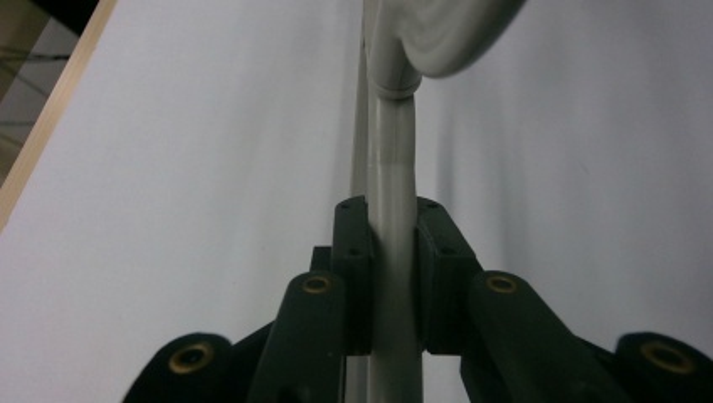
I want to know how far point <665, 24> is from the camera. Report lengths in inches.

6.8 in

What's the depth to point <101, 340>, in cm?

22.7 cm

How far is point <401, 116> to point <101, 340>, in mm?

240 mm

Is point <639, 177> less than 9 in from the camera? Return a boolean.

true

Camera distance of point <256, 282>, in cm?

20.0 cm

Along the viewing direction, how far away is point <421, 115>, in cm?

20.3 cm

